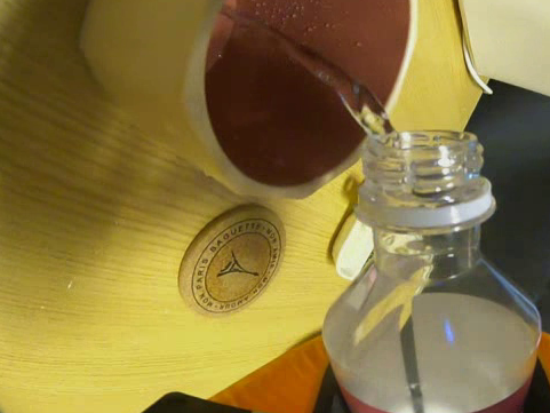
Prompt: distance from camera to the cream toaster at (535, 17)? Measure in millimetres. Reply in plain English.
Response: The cream toaster at (535, 17) has a depth from the camera of 241 mm.

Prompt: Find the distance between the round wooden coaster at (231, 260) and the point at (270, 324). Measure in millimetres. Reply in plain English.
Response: The round wooden coaster at (231, 260) and the point at (270, 324) are 138 mm apart.

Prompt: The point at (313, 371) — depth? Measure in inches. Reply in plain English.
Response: From the lens, the point at (313, 371) is about 4.5 in away.

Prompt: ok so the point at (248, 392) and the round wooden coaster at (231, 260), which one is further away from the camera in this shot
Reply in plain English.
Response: Of the point at (248, 392) and the round wooden coaster at (231, 260), the more remote from the camera is the round wooden coaster at (231, 260).

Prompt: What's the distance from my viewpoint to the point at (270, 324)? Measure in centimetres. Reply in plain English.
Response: The range from the camera to the point at (270, 324) is 37.0 cm.

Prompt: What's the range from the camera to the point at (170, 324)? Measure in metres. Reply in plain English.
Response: The distance between the lens and the point at (170, 324) is 0.257 m.

